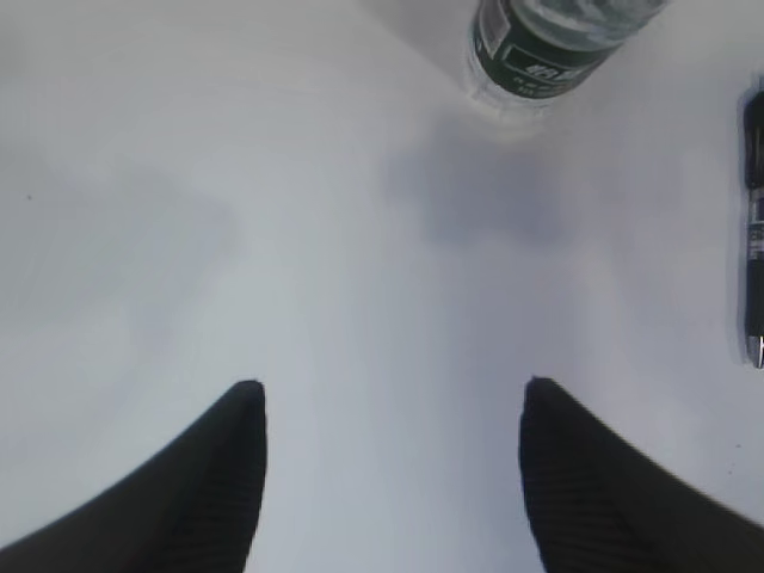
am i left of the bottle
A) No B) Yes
B
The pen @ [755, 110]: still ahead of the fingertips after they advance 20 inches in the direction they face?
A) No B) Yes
A
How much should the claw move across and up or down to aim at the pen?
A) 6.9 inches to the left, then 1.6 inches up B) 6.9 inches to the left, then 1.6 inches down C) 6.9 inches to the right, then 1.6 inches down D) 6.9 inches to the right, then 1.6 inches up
D
